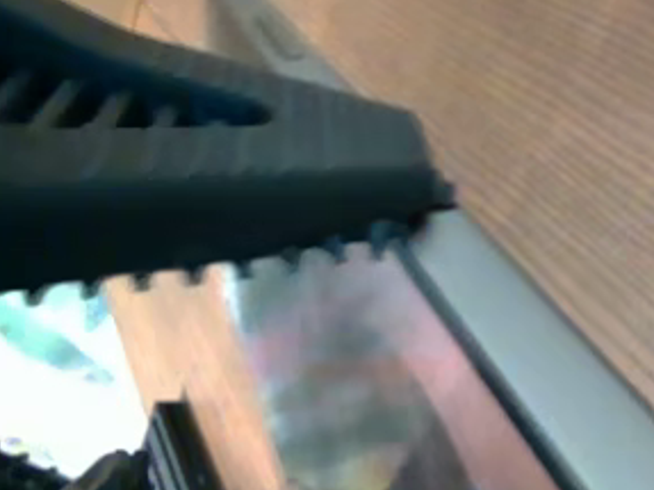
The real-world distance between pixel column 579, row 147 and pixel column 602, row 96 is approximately 1.8 cm.
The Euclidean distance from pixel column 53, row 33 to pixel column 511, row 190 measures 22.9 cm.
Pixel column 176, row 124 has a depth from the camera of 6.3 cm.
